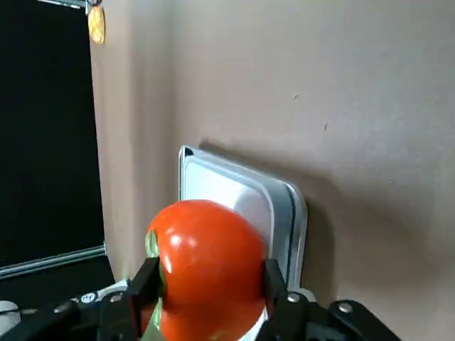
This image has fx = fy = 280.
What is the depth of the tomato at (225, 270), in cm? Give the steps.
Real size ≈ 5.0 cm
Opposite edges: (161, 270), (261, 270)
Apparent size = 261 - 161 = 100 px
Depth = focal length * real size / apparent size = 280 * 5.0 / 100 = 14.0 cm
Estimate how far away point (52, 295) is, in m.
1.073
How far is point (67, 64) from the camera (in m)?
1.036
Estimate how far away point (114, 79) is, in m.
0.727
